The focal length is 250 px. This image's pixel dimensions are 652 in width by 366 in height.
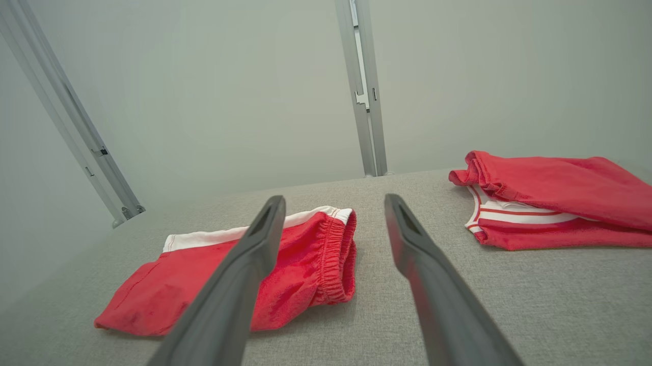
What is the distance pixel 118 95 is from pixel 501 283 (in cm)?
113.5

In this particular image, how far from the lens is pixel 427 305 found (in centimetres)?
6.8

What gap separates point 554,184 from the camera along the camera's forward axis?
288mm

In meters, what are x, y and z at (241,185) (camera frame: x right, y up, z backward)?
(-0.308, -0.011, -0.920)

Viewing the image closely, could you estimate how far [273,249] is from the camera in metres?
0.09

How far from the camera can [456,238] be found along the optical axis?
0.29 m

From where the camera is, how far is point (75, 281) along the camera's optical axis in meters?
0.40

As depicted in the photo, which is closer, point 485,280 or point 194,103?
point 485,280

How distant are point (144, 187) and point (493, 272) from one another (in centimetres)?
118.4

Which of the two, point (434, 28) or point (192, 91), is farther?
point (192, 91)

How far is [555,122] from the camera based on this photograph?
2.134 ft

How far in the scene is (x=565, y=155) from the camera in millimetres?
680

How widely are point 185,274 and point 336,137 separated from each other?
0.58 metres

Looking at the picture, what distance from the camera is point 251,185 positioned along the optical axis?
91.2cm

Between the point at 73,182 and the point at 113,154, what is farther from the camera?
the point at 113,154

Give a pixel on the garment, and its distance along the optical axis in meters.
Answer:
(311, 269), 0.240 meters

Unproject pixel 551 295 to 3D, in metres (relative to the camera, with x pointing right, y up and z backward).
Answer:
(0.196, -0.098, -0.213)

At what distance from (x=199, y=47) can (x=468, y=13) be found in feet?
2.36
